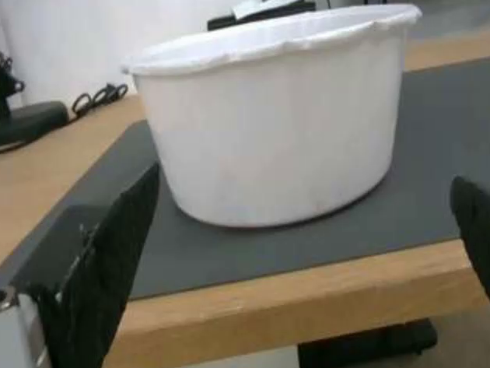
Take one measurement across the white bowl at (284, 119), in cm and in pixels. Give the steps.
Physical size ≈ 17.4 cm
Opposite edges: (156, 145), (398, 97)
Size in the image = √((398 − 156)² + (145 − 97)²) = 247 px
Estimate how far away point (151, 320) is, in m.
0.213
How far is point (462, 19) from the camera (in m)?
2.949
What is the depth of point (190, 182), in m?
0.262
